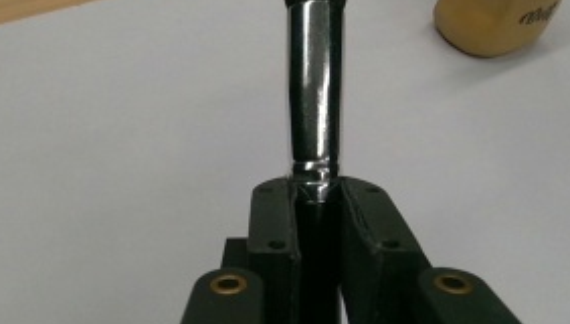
the surface at <401, 254> to the silver ferrule at pixel <314, 86> straight line: 0.038 m
the silver ferrule at pixel <314, 86> observed depth: 0.089 m
the surface at <558, 23> distance from lens: 0.364 m
viewer distance to the surface at <184, 17>: 0.360 m
range delta the surface at <128, 314> minus the surface at <401, 254>: 0.128 m
